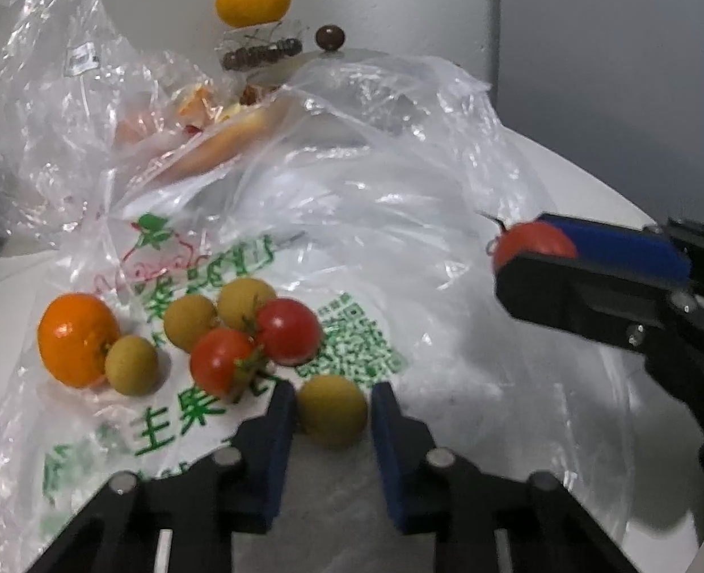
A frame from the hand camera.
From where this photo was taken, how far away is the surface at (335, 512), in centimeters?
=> ~10.0 centimeters.
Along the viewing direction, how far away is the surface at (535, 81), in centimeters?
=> ~40.1 centimeters.
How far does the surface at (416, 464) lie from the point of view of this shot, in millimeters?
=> ~77 millimeters.
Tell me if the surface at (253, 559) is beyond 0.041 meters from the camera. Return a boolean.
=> True
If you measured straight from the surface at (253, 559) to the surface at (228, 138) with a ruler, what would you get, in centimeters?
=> ~18.6 centimeters.
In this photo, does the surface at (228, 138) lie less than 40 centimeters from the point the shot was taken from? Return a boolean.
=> True
